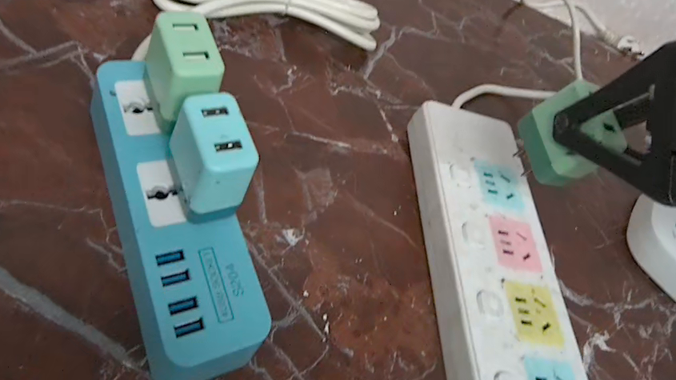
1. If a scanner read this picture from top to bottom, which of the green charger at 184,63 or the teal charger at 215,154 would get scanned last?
the teal charger
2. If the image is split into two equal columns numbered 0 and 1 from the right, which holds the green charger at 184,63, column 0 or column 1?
column 1
